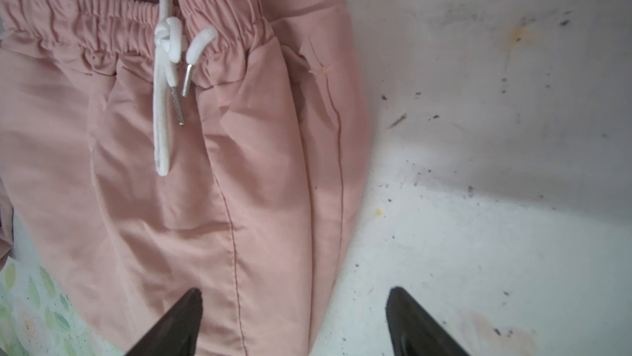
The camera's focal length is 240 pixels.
Input: Does the right half of the photo contain less or more of the gathered waistband at 84,1 than the left half?
Output: Less
Input: Starting at the middle of the photo, does the path to the white drawstring at 169,39 head towards or away from the left border?
Output: Towards
